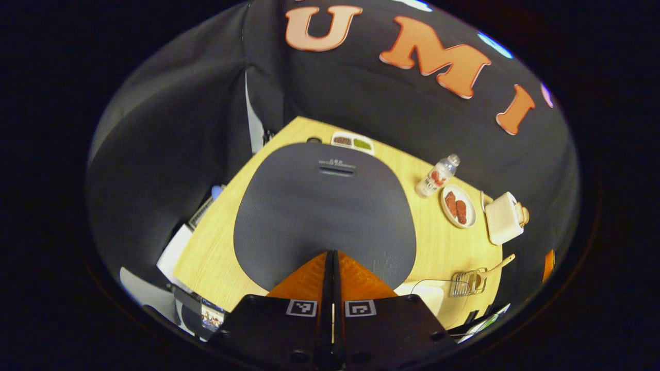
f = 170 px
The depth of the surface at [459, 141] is 48.7 cm.
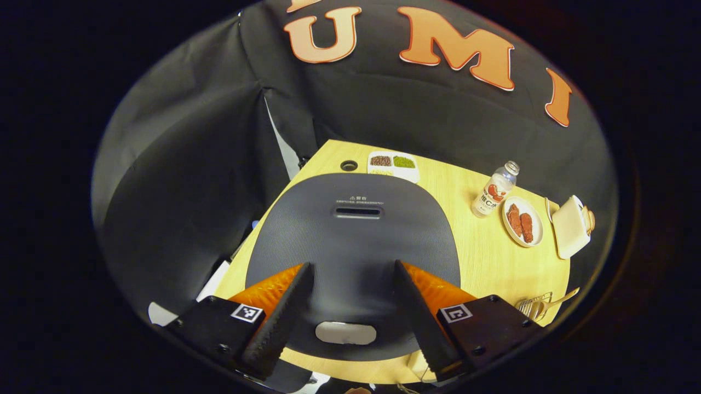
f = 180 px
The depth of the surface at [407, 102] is 45.5 cm.
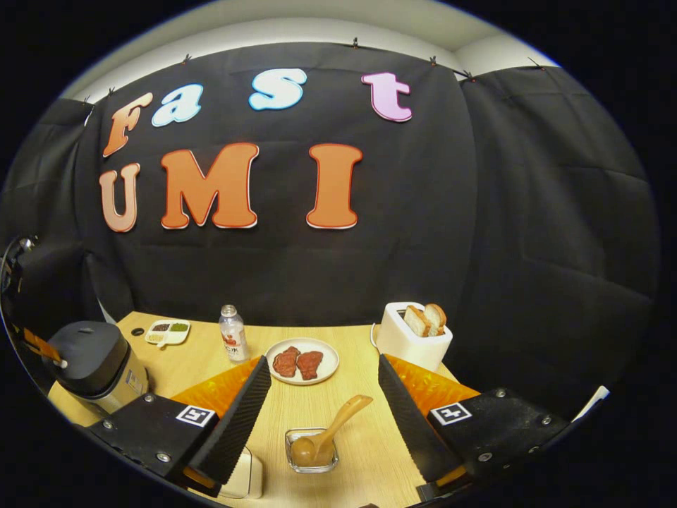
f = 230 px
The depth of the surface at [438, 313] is 46.8 cm.
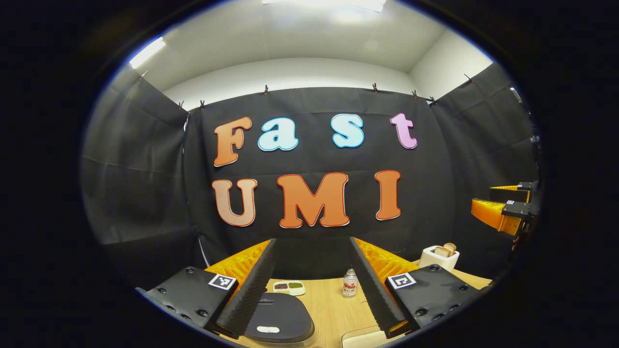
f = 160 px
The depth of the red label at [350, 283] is 45.3 cm.
